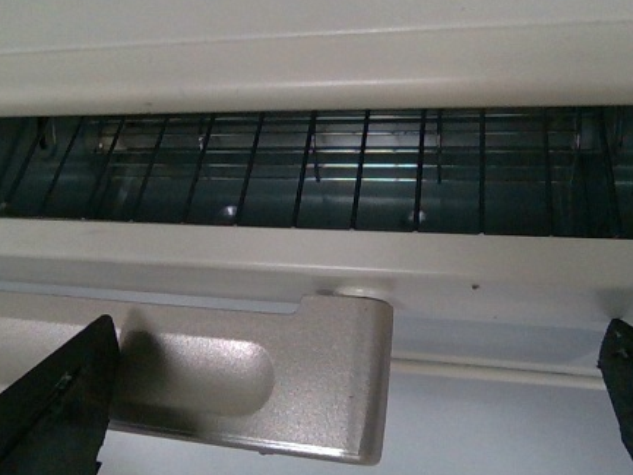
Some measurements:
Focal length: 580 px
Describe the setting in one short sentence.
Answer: The camera is close to the front of a pale appliance or cabinet with a dark interior.
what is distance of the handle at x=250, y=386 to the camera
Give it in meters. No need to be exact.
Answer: 0.10 m
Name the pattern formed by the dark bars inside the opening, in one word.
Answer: Grid
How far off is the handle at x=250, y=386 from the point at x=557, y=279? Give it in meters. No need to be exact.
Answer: 0.05 m
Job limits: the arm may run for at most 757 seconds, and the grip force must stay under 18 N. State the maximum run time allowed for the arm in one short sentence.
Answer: The arm may run for at most 757 seconds.
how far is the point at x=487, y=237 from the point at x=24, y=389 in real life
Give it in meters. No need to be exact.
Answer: 0.07 m
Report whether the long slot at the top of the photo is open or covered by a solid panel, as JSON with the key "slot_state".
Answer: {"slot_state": "open"}
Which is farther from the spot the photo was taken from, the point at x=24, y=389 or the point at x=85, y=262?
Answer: the point at x=85, y=262
